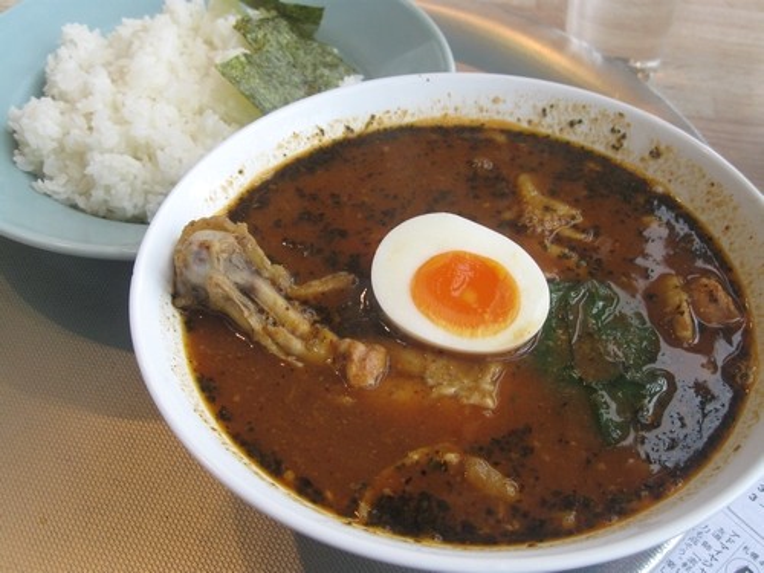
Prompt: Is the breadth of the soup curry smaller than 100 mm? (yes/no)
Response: no

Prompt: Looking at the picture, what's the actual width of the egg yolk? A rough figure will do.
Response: 34 mm

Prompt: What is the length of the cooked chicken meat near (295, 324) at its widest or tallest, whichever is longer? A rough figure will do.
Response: 105 mm

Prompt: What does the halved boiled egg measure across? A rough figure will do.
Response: 40 mm

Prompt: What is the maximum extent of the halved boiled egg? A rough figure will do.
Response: 57 mm

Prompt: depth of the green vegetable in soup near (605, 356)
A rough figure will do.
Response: 355 mm

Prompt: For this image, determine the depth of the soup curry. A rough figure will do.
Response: 345 mm

